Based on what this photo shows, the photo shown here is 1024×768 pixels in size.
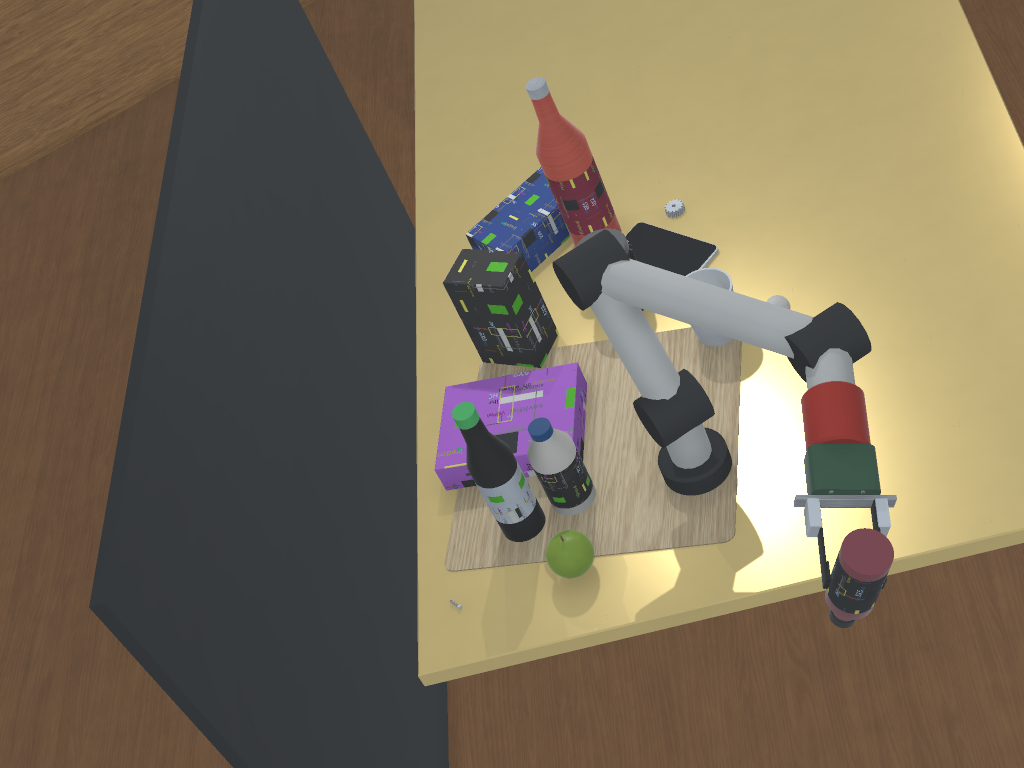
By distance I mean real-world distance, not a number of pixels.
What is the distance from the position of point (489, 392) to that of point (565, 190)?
0.333 m

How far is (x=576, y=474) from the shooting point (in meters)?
2.080

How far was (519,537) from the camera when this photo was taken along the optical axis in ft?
6.937

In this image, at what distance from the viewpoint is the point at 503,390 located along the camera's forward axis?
88.77 inches

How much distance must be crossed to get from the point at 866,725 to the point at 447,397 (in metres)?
1.009

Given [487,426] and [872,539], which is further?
[487,426]

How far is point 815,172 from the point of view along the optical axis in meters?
2.416

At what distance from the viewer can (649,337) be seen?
1976mm

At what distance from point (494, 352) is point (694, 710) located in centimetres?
90.0

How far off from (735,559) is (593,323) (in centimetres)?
50.2

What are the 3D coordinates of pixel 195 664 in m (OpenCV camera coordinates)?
(-0.406, 0.360, 2.074)

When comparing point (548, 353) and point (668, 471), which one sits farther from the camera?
point (548, 353)

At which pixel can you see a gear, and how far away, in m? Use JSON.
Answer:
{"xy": [674, 208], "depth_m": 2.449}

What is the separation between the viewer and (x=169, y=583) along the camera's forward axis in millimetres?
2064

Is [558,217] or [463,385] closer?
[463,385]

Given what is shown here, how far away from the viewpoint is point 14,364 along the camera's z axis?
428.6 cm

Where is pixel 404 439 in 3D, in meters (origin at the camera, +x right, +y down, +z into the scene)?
(-0.217, 0.112, 3.274)

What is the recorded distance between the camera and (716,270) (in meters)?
2.218
